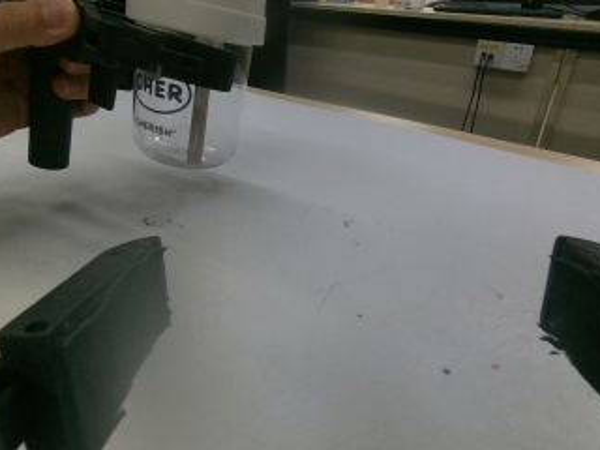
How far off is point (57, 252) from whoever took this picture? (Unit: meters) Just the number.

0.241

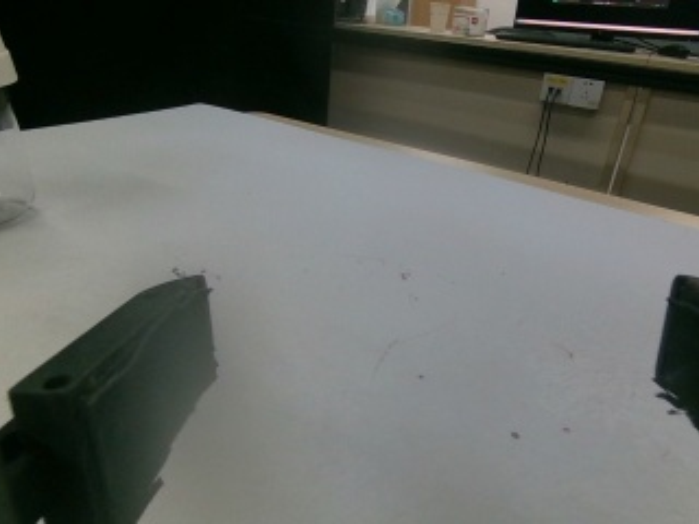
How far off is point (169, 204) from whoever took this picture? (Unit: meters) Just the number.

0.367

